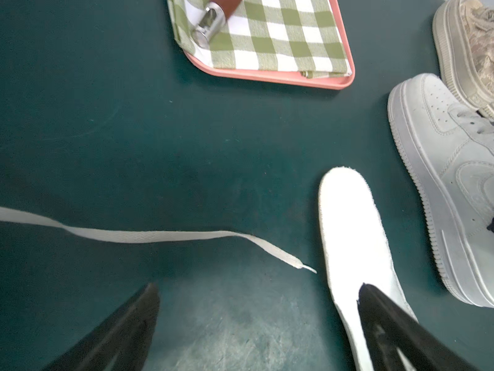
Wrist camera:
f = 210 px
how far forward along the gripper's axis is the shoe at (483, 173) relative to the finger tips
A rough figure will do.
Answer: Ignoring sideways offset, the shoe at (483, 173) is ahead of the fingertips along the gripper's axis by 14 centimetres.
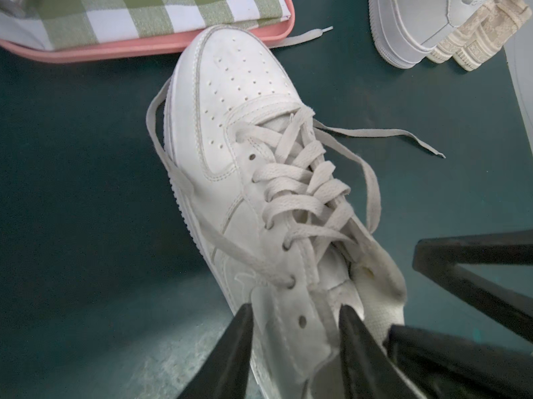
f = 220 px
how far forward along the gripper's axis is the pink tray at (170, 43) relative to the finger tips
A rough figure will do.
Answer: Ignoring sideways offset, the pink tray at (170, 43) is ahead of the fingertips along the gripper's axis by 13 centimetres.
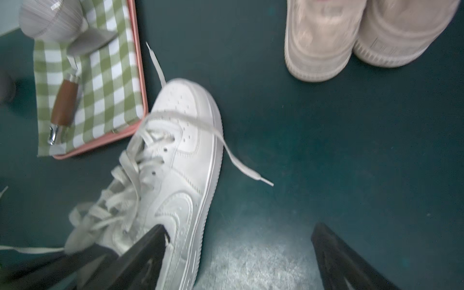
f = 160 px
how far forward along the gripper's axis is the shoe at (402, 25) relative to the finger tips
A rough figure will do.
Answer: Ignoring sideways offset, the shoe at (402, 25) is ahead of the fingertips along the gripper's axis by 13 centimetres.
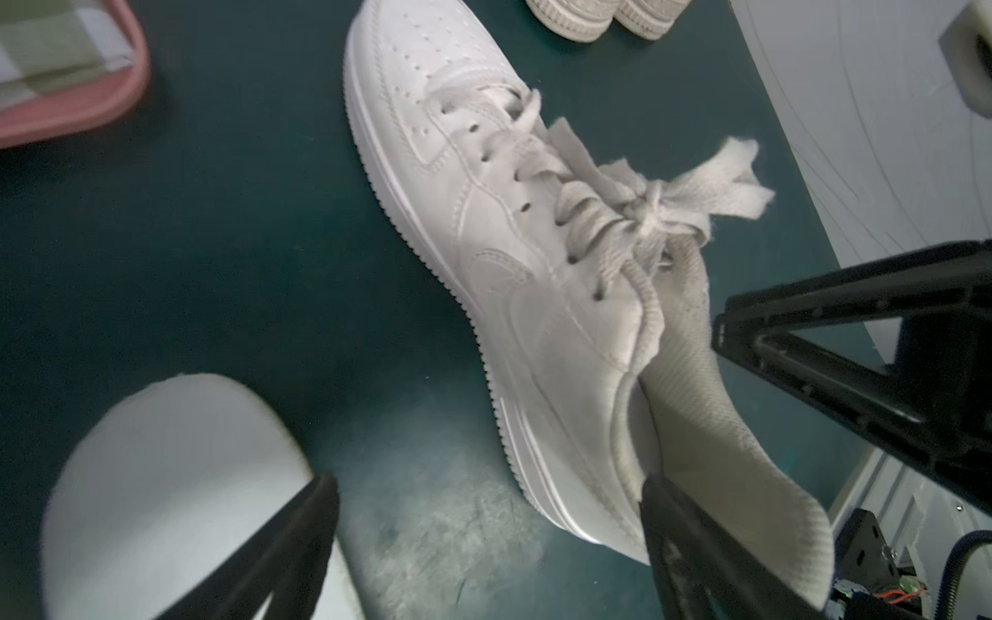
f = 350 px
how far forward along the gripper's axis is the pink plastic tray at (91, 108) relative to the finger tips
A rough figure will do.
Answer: Ignoring sideways offset, the pink plastic tray at (91, 108) is ahead of the fingertips along the gripper's axis by 8 centimetres.
